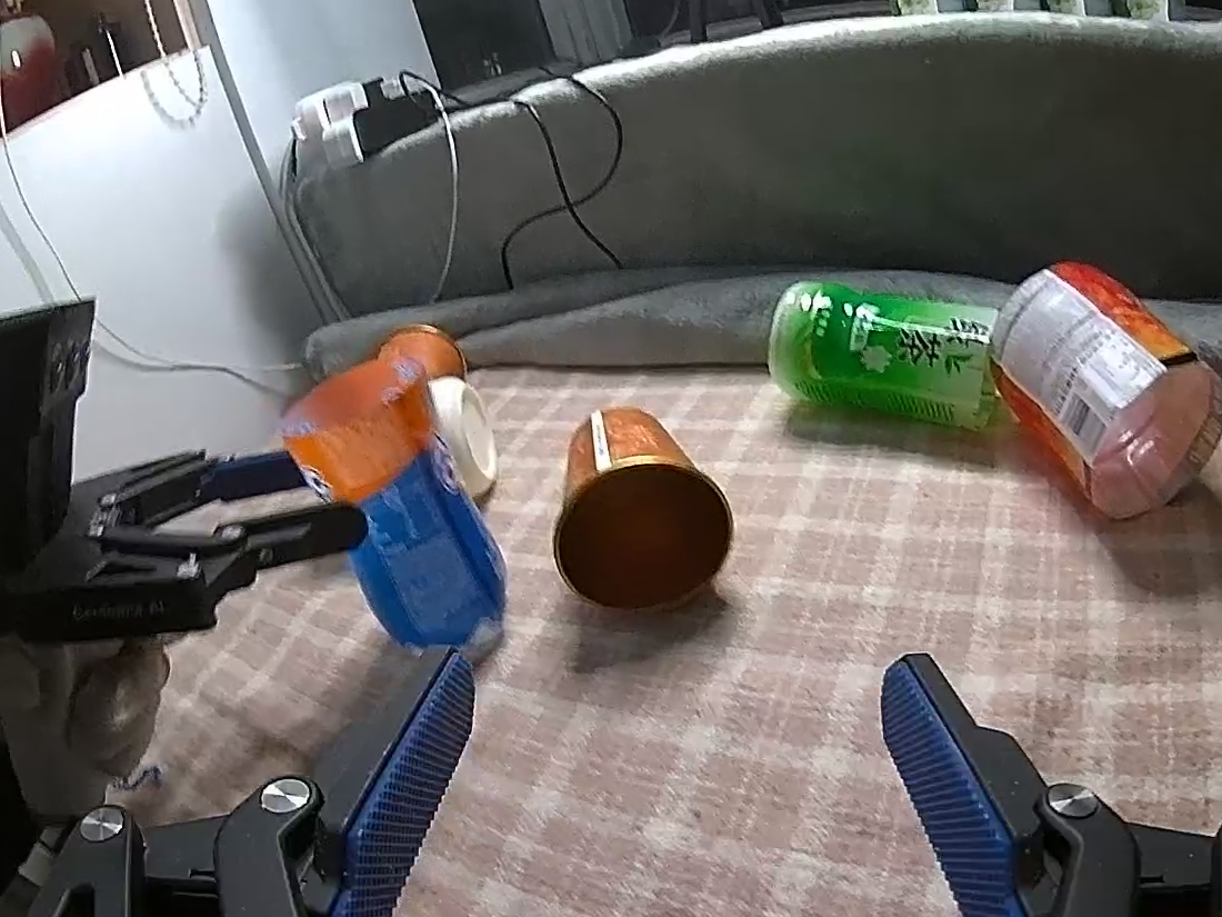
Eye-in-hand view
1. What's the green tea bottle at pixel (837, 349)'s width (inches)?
2.3 in
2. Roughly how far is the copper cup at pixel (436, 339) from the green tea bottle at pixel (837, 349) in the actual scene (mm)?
284 mm
